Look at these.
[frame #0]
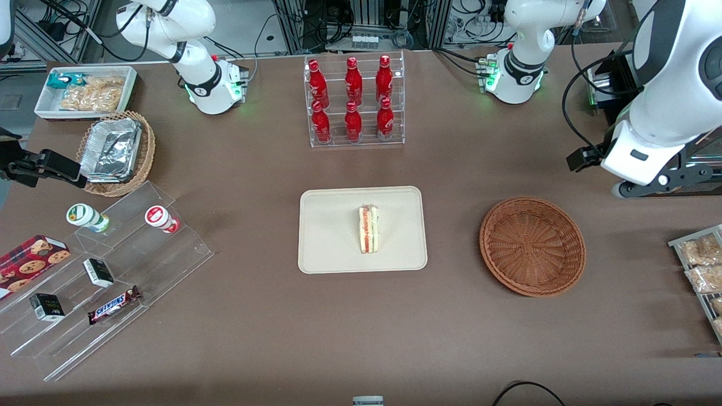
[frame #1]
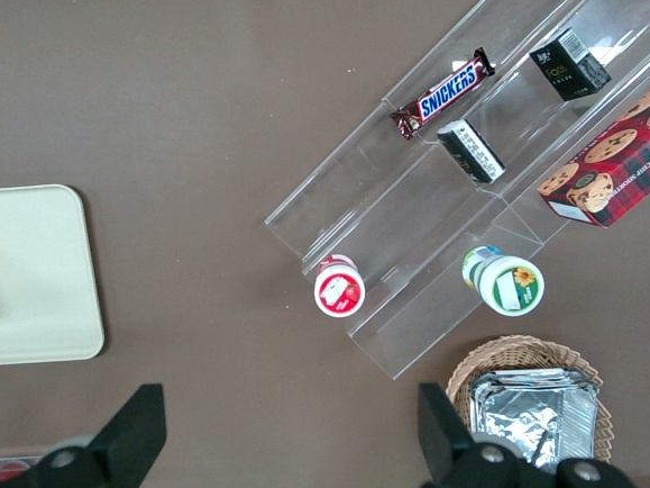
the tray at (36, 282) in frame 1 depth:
64.7 cm
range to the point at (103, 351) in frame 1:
66.6 cm
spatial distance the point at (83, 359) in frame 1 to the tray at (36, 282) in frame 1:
13.1 cm
